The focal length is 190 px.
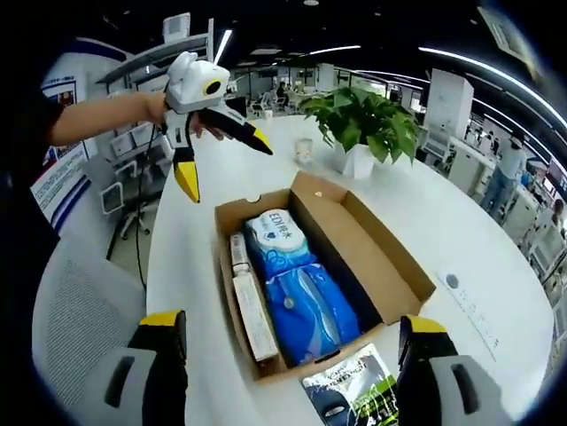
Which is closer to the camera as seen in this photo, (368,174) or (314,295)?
(314,295)

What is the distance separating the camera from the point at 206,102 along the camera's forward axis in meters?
0.193

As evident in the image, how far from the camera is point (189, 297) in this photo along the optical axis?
28.0 cm

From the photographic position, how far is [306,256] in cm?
28.7

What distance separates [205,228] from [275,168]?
34.1 centimetres

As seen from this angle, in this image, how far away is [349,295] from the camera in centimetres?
23.1

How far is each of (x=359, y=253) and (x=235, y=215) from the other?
235 mm

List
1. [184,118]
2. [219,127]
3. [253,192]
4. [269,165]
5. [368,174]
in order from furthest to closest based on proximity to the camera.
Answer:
[269,165] > [368,174] > [253,192] > [219,127] > [184,118]

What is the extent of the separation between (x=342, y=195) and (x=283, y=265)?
0.250 meters

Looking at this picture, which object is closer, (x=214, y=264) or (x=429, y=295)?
(x=429, y=295)

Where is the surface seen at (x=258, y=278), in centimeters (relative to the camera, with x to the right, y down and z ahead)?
(-6.0, 8.6, 31.2)

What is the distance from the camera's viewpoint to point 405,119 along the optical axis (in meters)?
0.405

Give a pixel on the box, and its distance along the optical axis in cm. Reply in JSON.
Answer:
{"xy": [372, 243], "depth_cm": 35.2}

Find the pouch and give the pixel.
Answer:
(350, 390)

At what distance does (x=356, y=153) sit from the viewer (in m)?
0.518

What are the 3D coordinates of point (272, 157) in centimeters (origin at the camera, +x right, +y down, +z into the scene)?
(-8.1, -28.2, 70.5)

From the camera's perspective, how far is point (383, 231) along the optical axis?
34.8 centimetres

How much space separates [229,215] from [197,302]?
0.172 metres

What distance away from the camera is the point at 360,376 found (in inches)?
7.45
